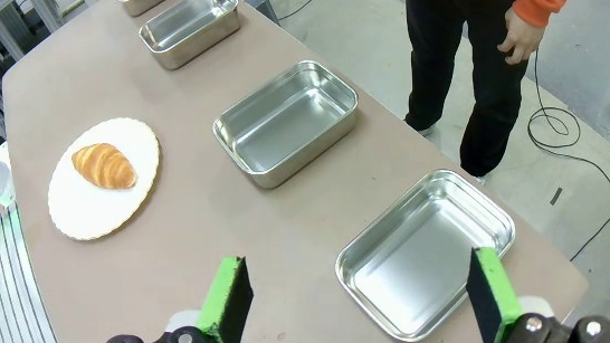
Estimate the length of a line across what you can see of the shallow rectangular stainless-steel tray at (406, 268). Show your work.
Physical span ≈ 18.4 cm
Edges: (366, 311), (483, 195)
Apparent span = √((483 - 366)² + (311 - 195)²) = 165 px
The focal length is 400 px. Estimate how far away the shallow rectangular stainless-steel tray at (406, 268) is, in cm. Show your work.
Distance from the camera = focal length × physical span / apparent span = 400 × 18.4 / 165 = 44.6 cm
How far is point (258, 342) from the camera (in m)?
0.42
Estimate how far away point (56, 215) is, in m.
0.53
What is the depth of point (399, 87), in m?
1.74
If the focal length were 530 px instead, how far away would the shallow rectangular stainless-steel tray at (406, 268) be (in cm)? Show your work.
Distance from the camera = focal length × physical span / apparent span = 530 × 18.4 / 165 = 59.1 cm
